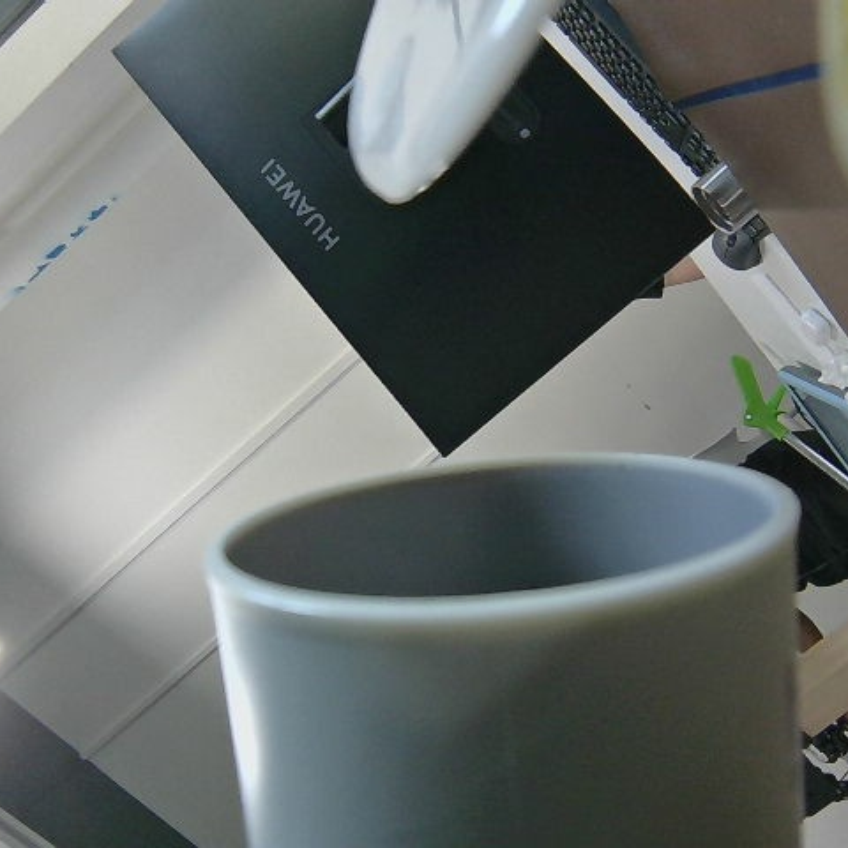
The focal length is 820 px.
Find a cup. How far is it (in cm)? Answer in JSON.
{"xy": [536, 652], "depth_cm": 9.7}
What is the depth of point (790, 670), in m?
0.117
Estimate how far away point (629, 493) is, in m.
0.157
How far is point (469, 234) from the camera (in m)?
0.742
